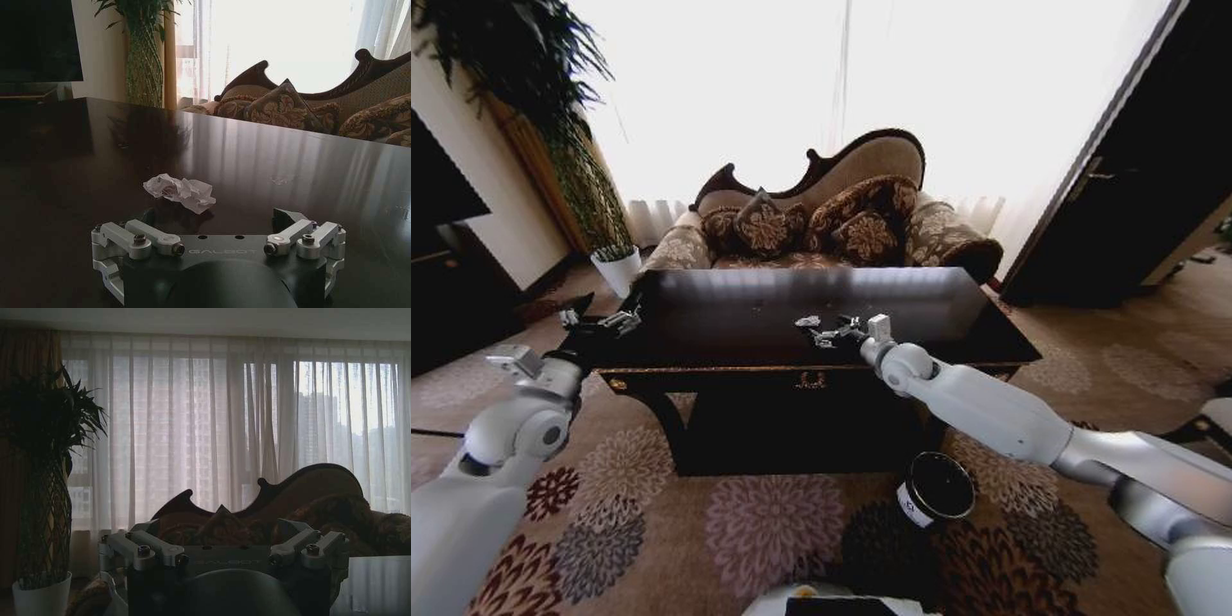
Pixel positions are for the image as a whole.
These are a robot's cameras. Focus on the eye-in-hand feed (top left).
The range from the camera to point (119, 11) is 1.9 metres.
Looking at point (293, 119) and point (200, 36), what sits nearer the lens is point (293, 119).
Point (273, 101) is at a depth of 1.4 metres.
